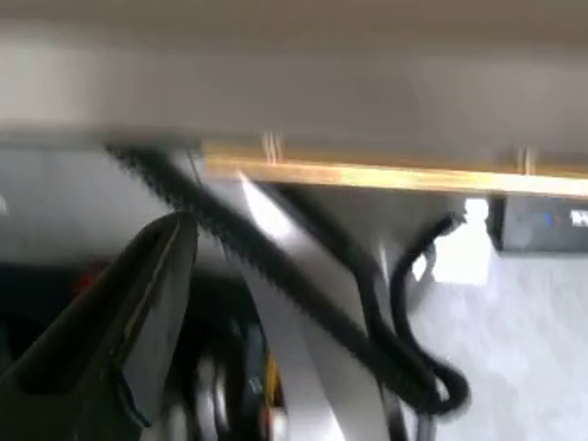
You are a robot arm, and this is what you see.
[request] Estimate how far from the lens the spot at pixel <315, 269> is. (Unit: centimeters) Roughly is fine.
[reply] 45 cm
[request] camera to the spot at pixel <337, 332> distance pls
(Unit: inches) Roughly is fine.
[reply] 18 in
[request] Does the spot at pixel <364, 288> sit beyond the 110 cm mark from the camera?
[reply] no
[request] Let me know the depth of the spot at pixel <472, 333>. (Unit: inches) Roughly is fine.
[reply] 28 in
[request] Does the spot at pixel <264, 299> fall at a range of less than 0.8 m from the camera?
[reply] yes
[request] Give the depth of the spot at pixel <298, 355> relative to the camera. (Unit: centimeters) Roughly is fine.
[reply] 47 cm
